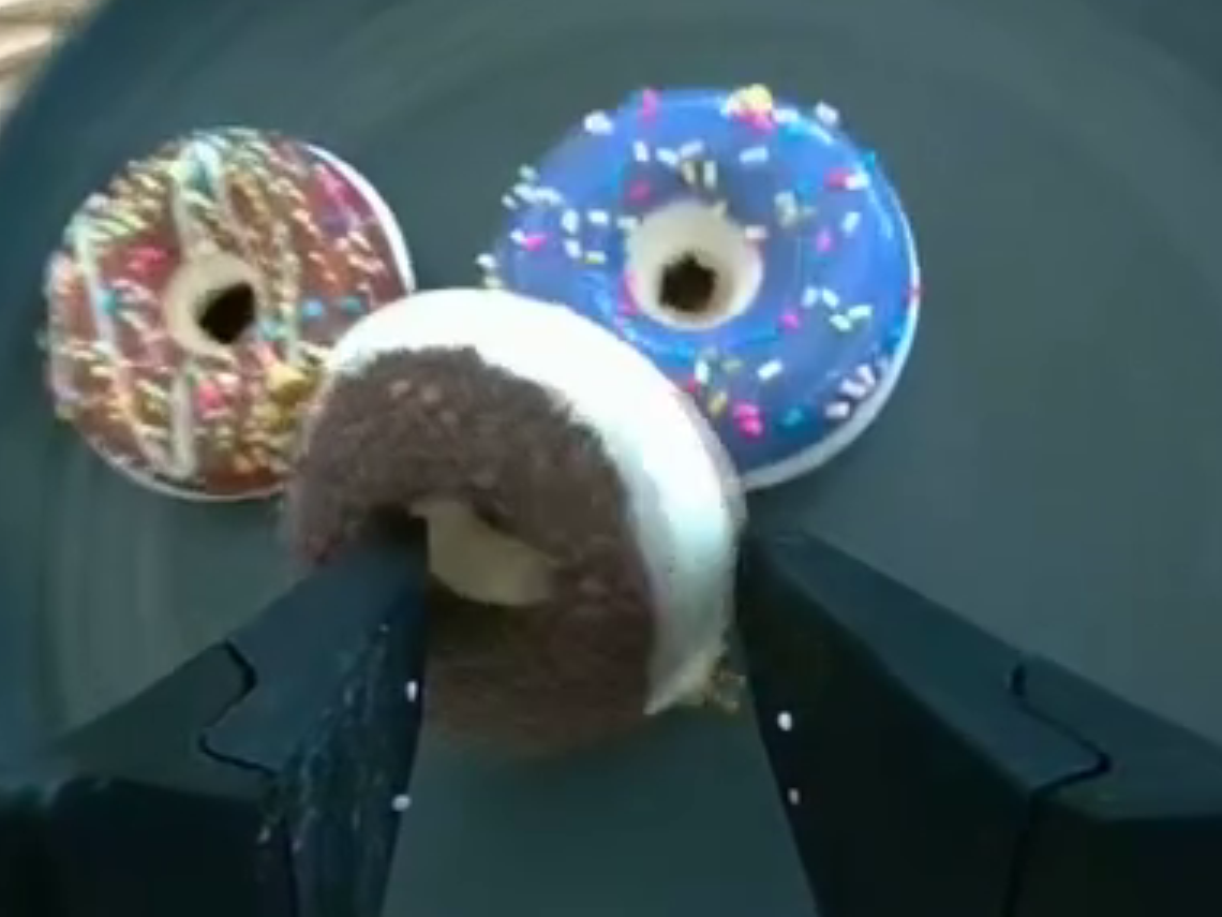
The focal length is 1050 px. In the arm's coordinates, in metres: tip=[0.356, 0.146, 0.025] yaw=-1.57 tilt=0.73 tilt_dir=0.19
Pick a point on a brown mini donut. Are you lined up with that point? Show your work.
Brown mini donut: at (512, 548)
Going straight down, the gripper lands at: (569, 572)
Offset right in the image ~ -0.005 m
Offset up in the image ~ 0.000 m
Image right, in the arm's axes = (cos(yaw), sin(yaw)) = (cos(-1.57), sin(-1.57)) = (0.001, -1.000)
Image up, in the arm's axes = (-sin(yaw), cos(yaw)) = (1.000, 0.001)
Move = offset right * image right + offset up * image up = -0.005 * (0.001, -1.000) + 0.000 * (1.000, 0.001) = (0.000, 0.005) m
Target = tip + move = (0.356, 0.146) + (0.000, 0.005) = (0.356, 0.151) m
Length of the move = sqrt(0.000**2 + 0.005**2) = 0.005 m
Lined up (within 0.02 m)? 0.005 < 0.02, so yes
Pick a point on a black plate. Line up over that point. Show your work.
Black plate: at (1107, 445)
Going straight down, the gripper lands at: (569, 572)
Offset right in the image ~ 0.062 m
Offset up in the image ~ 0.015 m
Image right, in the arm's axes = (cos(yaw), sin(yaw)) = (cos(-1.57), sin(-1.57)) = (0.001, -1.000)
Image up, in the arm's axes = (-sin(yaw), cos(yaw)) = (1.000, 0.001)
Move = offset right * image right + offset up * image up = 0.062 * (0.001, -1.000) + 0.015 * (1.000, 0.001) = (0.015, -0.062) m
Target = tip + move = (0.356, 0.146) + (0.015, -0.062) = (0.371, 0.084) m
Length of the move = sqrt(0.015**2 + (-0.062)**2) = 0.064 m
Already lined up (within 0.02 m)? 0.064 >= 0.02, so no
